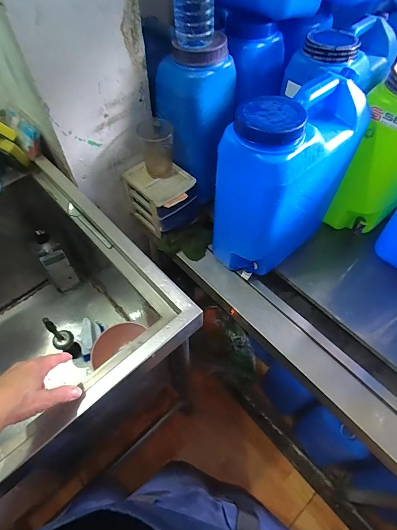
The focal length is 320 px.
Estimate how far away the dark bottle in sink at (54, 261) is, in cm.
94.9
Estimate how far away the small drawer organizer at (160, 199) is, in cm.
90.6
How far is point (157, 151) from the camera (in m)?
0.795
